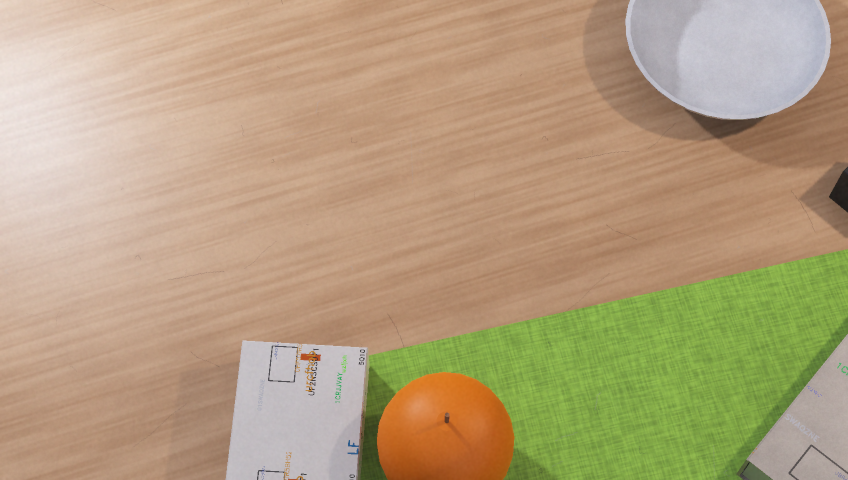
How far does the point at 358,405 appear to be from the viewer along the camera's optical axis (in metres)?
0.827

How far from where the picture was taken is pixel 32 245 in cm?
90.3

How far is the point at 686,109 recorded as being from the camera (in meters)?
0.919

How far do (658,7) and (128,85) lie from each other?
1.141 feet

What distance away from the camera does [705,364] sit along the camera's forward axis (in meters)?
0.869

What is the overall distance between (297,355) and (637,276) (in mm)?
214

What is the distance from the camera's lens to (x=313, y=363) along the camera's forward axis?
838 millimetres

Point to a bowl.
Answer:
(730, 52)

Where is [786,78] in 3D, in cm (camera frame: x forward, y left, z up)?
(94.6, -23.2, 10.3)

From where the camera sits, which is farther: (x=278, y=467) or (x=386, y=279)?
(x=386, y=279)

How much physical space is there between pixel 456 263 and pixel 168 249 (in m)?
0.176

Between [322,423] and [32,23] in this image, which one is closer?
[322,423]

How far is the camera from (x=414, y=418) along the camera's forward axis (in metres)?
0.785

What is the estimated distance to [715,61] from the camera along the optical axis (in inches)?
37.71

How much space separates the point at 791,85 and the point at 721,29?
0.206 ft

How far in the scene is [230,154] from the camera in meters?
0.931

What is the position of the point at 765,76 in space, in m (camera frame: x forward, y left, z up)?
(0.953, -0.220, 0.105)
